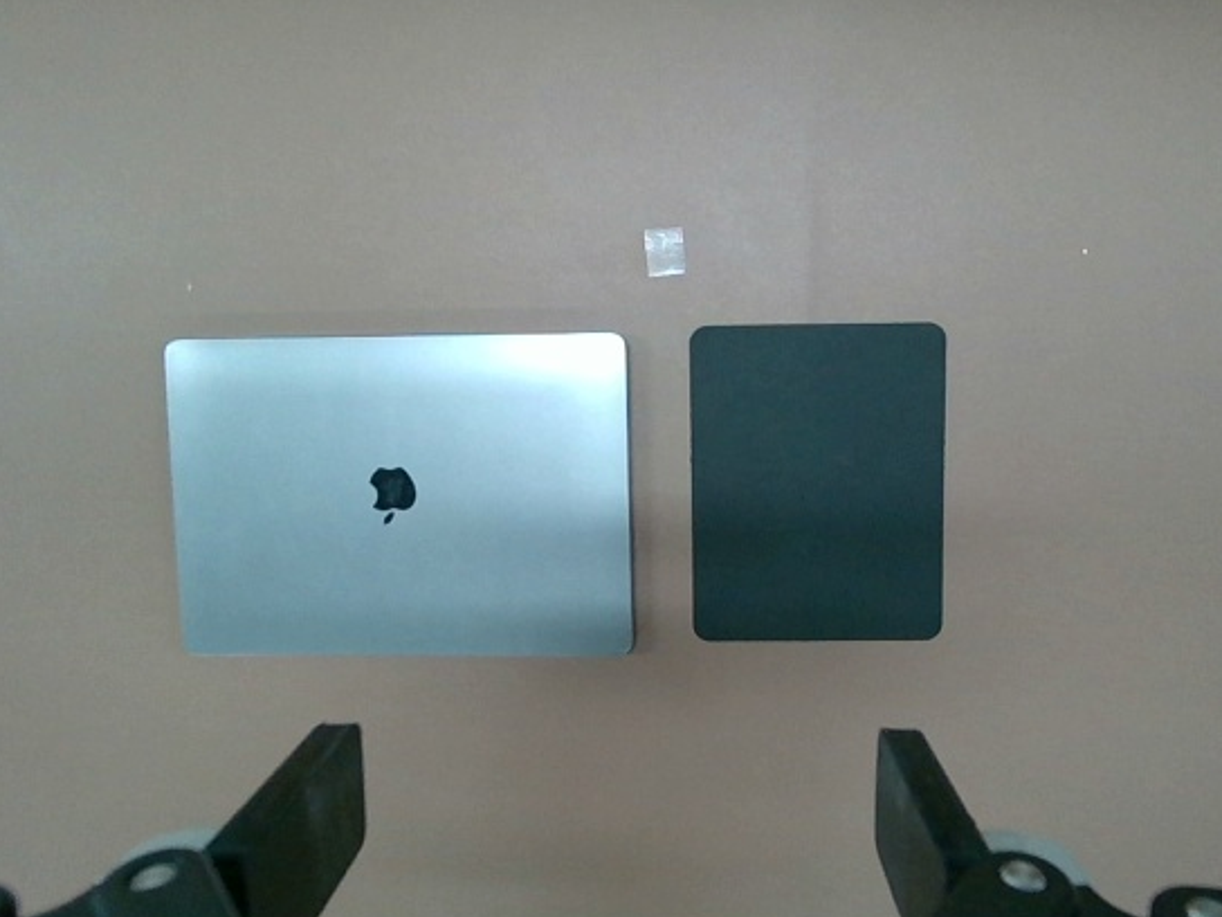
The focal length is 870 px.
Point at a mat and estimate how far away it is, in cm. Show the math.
Position in the image: (818, 482)
Opposite edges: (818, 324), (818, 639)
Size in pixels = 639 - 324 = 315 px
Physical size ~ 20.7 cm
Distance = focal length * physical size / size in pixels = 870 * 20.7 / 315 = 57.2 cm
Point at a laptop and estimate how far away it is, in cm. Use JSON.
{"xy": [398, 495], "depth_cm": 56.7}
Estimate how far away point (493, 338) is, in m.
0.556
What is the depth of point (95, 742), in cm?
60.3
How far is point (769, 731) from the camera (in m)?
0.583
